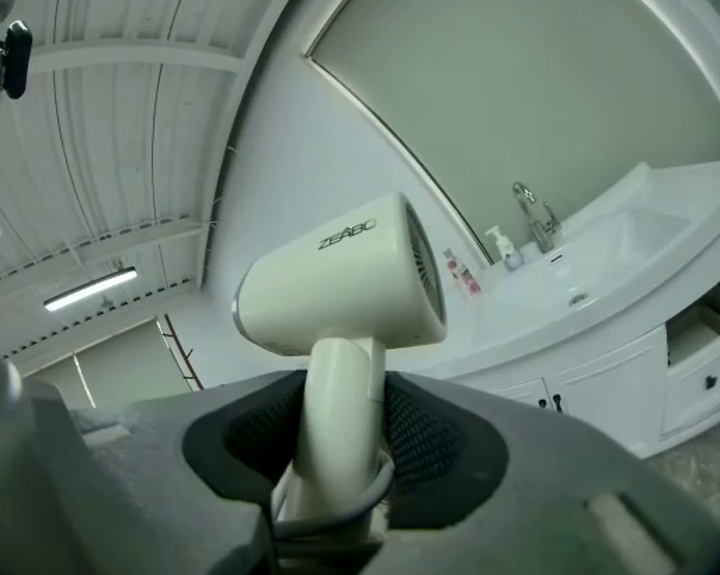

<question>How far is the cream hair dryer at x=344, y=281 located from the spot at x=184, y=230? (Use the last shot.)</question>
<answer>Roughly 2.896 m.</answer>
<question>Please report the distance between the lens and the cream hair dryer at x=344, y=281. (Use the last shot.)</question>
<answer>Roughly 0.089 m.</answer>
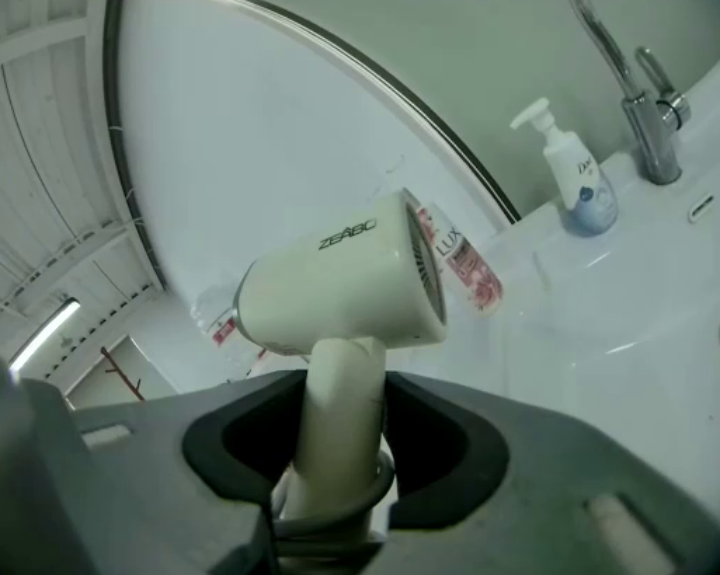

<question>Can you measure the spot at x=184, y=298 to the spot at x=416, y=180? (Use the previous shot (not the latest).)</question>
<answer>Roughly 4.375 m.</answer>
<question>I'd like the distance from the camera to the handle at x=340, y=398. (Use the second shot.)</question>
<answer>Roughly 0.082 m.</answer>
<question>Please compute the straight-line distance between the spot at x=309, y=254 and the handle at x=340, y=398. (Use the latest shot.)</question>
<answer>Roughly 0.063 m.</answer>
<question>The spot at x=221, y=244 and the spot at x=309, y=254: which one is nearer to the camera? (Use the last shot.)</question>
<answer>The spot at x=309, y=254.</answer>
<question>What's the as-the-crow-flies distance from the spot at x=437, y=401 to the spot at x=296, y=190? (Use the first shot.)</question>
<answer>Roughly 1.435 m.</answer>
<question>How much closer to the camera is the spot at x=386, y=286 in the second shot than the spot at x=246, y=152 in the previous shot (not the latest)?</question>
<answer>1.336 m.</answer>
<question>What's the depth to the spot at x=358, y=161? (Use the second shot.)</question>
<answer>Roughly 0.339 m.</answer>
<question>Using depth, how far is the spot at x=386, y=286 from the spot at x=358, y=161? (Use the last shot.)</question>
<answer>Roughly 0.347 m.</answer>
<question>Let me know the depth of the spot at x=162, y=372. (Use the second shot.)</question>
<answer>Roughly 2.552 m.</answer>
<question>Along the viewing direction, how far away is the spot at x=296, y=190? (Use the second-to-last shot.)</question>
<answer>Roughly 1.260 m.</answer>
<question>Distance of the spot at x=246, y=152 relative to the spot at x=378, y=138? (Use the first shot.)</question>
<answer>Roughly 1.241 m.</answer>
